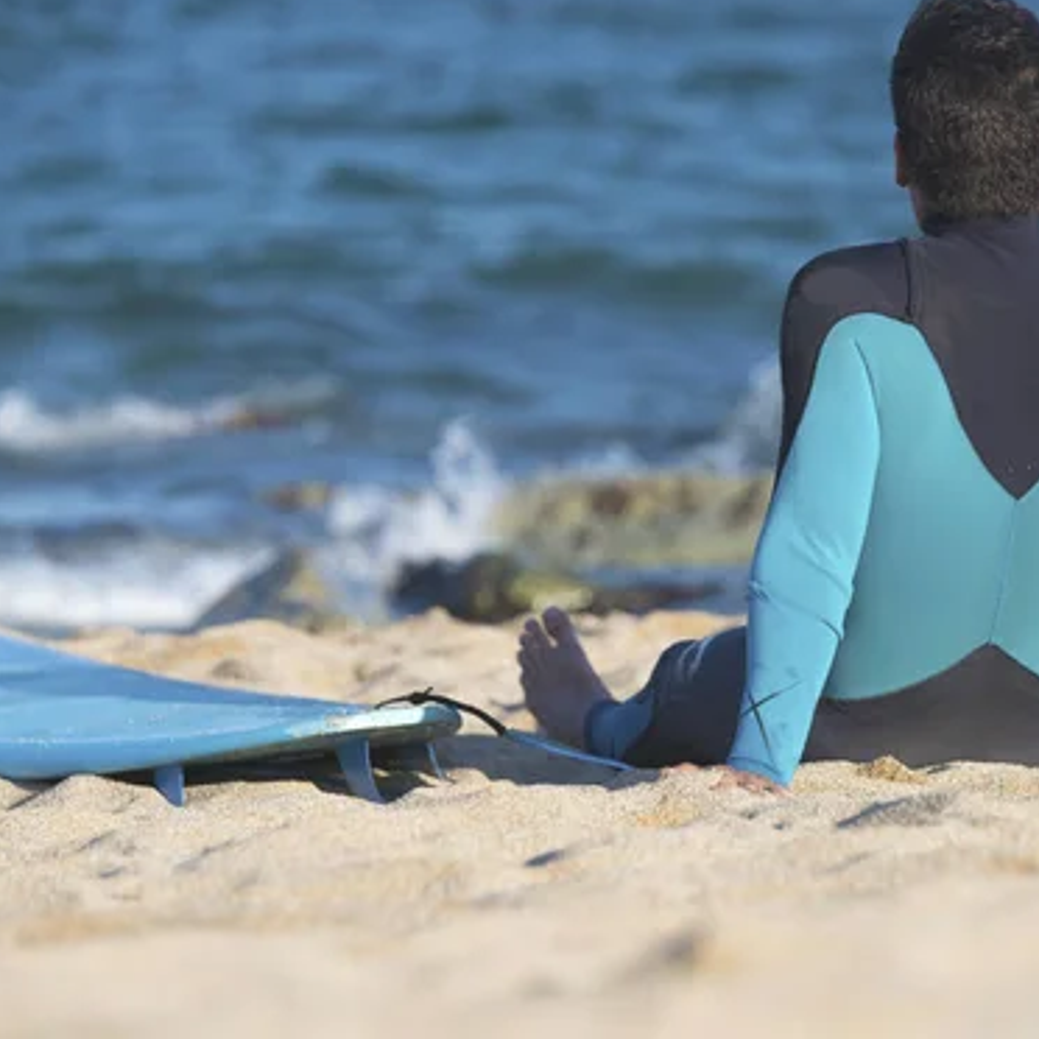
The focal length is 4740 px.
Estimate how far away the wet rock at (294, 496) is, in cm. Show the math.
Edge pixels: (264, 498), (333, 495)
Actual size ~ 26.1 cm
Size in pixels = sqrt((333 - 264)**2 + (498 - 495)**2) = 69 px
Depth = focal length * actual size / size in pixels = 4740 * 26.1 / 69 = 1793.0 cm
